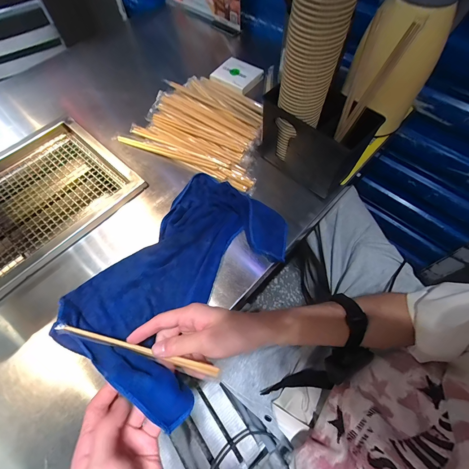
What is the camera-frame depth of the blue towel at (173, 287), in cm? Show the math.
Edges: (257, 200), (107, 381)
Actual span across the view ≈ 34.5 cm
Apparent span = √((257 - 107)² + (381 - 200)²) = 235 px
Focal length ≈ 270 px
Distance = focal length · actual span / apparent span = 270 · 34.5 / 235 = 39.6 cm
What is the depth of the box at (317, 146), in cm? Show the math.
Edges: (264, 96), (359, 159)
Actual span across the view ≈ 20.2 cm
Apparent span = √((359 - 264)² + (159 - 96)²) = 114 px
Distance = focal length · actual span / apparent span = 270 · 20.2 / 114 = 47.8 cm
